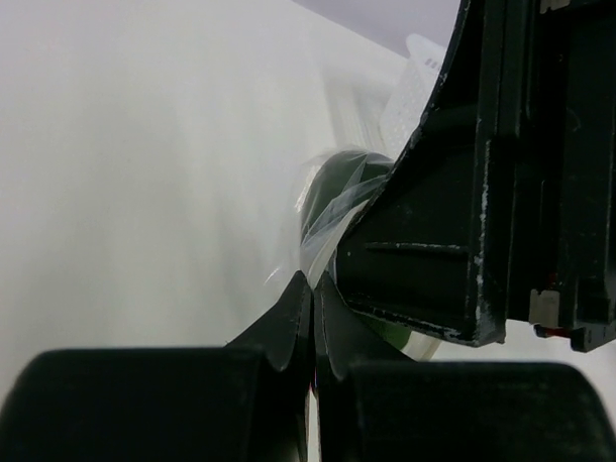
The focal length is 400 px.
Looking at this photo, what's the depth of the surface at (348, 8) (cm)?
It's roughly 59.7 cm from the lens.
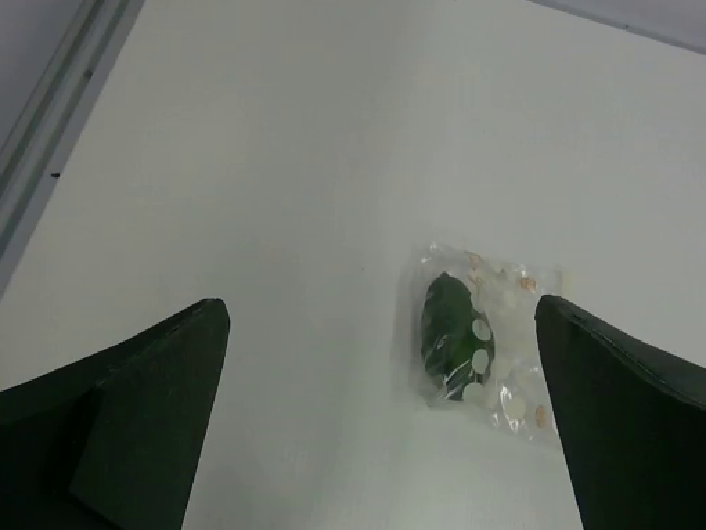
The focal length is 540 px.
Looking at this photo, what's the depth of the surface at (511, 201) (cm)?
It's roughly 53.2 cm from the lens.
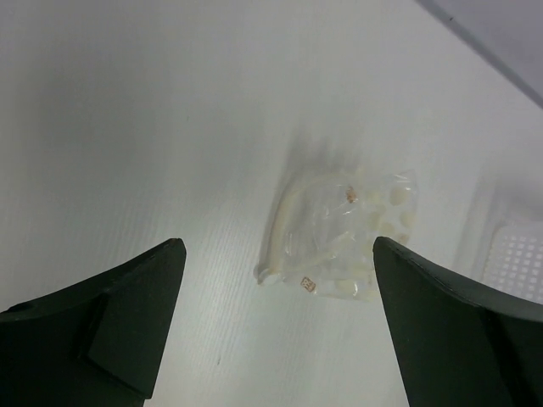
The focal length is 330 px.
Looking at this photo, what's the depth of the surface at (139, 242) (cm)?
It's roughly 25.9 cm from the lens.
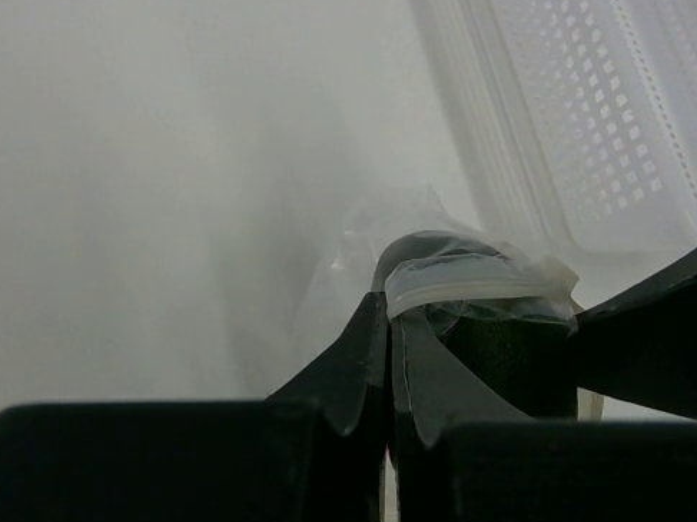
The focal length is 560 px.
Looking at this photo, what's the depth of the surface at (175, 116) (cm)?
It's roughly 27.5 cm from the lens.
